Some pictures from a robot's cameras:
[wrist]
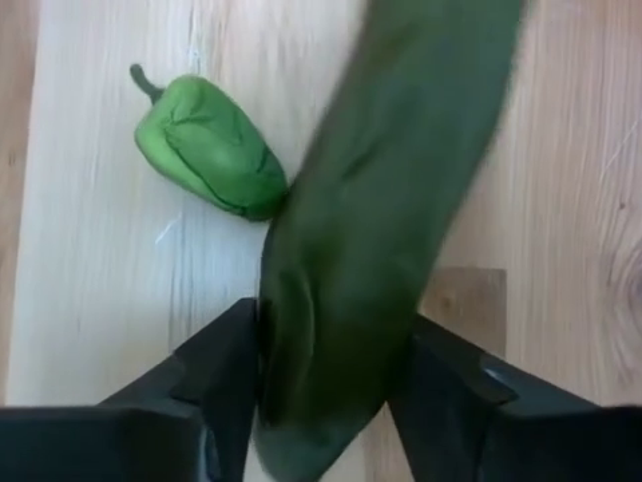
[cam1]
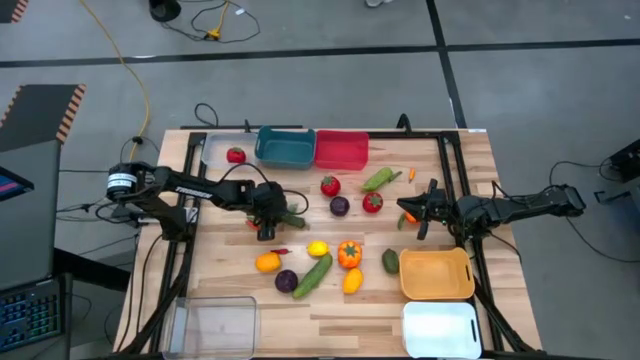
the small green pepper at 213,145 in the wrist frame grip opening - 24 millimetres
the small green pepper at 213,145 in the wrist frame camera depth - 98 millimetres
